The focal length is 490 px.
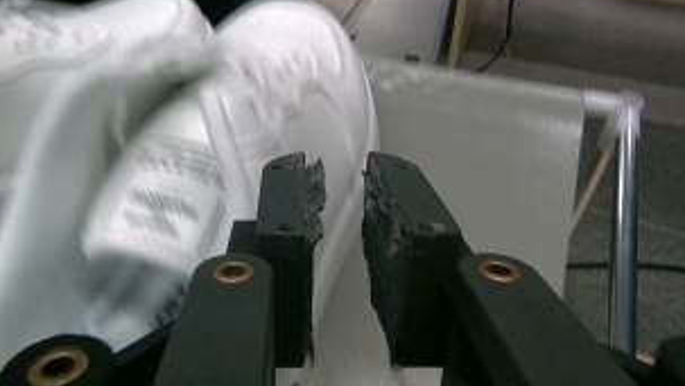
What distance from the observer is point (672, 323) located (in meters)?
1.12

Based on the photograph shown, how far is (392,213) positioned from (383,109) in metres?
0.20

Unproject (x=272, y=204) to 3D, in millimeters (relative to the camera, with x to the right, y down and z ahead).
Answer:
(-13, 2, 86)

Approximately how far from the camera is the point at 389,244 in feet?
0.29

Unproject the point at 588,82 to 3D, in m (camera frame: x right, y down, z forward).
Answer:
(0.775, -0.353, 1.611)

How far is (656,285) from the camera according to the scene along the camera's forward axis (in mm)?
1177

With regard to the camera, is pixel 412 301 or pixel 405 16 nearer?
pixel 412 301

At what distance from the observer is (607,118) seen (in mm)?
259

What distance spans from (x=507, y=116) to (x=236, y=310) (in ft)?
0.78

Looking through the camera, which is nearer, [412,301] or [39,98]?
[412,301]

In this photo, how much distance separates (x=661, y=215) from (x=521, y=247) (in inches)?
50.42

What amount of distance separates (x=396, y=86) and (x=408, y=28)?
159.4cm

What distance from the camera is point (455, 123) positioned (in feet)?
0.89

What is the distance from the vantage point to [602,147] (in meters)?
0.25

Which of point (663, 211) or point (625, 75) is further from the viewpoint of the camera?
point (625, 75)

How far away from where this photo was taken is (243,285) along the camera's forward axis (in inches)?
2.67

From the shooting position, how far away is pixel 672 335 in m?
1.10

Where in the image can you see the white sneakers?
(100, 193)
